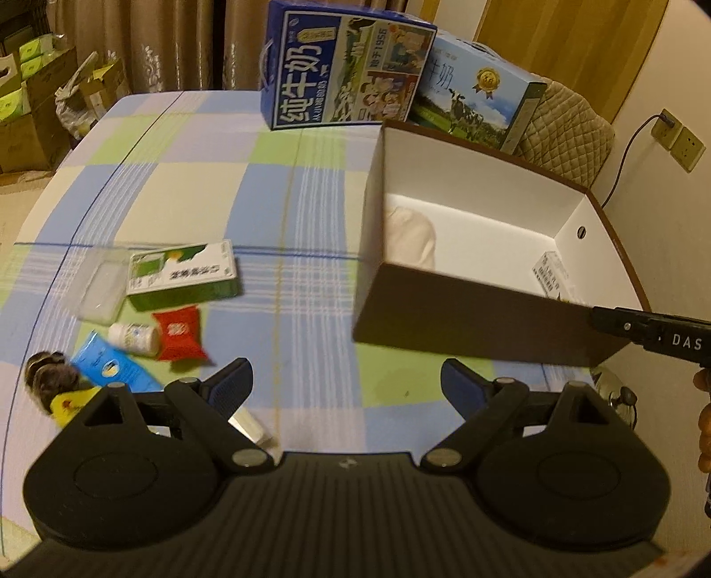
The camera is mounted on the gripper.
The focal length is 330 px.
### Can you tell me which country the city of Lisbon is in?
Lisbon is in Portugal.

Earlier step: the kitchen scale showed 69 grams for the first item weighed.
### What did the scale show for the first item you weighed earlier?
The scale showed 69 grams for the first item.

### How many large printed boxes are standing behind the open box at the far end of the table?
There are two large printed boxes there.

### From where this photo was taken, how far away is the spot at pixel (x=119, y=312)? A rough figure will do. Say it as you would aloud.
twenty-nine centimetres

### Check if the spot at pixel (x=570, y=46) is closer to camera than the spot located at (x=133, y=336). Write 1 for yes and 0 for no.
0

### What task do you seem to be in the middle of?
I seem to be moving small items between the table and an open box.

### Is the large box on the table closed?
No, the large box on the table is open.

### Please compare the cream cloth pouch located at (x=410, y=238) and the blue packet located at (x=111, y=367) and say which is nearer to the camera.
the blue packet

